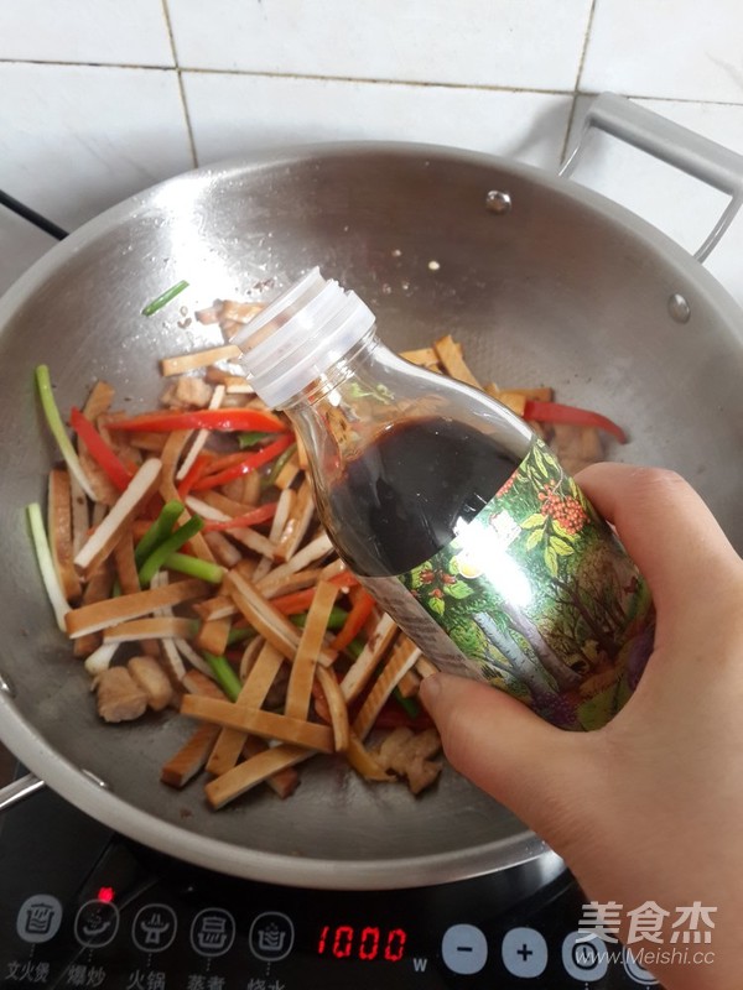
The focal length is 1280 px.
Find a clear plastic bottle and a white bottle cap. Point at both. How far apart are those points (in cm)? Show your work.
Clear plastic bottle: at (452, 514), depth ≈ 35.3 cm
White bottle cap: at (301, 337), depth ≈ 33.0 cm
Offset in the image plane ≈ 6.1 cm
Depth offset = 35.3 − 33.0 = 2.3 cm
Total distance = √(offset in the image plane² + depth offset²) = √(6.1² + 2.3²) = 6.5 cm
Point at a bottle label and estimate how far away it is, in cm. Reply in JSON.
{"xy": [538, 600], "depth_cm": 34.5}
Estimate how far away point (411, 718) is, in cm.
47.8
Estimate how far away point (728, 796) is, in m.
0.298
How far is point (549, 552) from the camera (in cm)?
34.5
